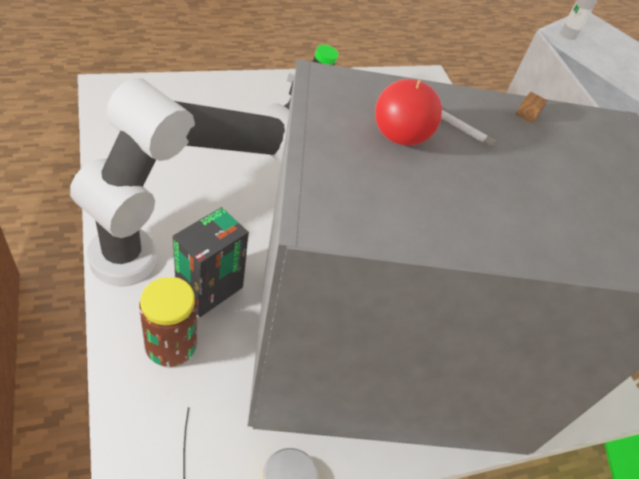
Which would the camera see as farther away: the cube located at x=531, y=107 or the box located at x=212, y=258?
The box.

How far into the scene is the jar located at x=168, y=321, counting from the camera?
Roughly 35.0 in.

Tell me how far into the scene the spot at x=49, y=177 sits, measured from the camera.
Roughly 87.8 in.

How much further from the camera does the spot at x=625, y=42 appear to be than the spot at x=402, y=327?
Roughly 56.8 in.

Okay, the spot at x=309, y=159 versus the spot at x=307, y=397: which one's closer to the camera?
The spot at x=309, y=159.

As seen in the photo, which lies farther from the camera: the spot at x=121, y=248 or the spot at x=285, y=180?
The spot at x=121, y=248.

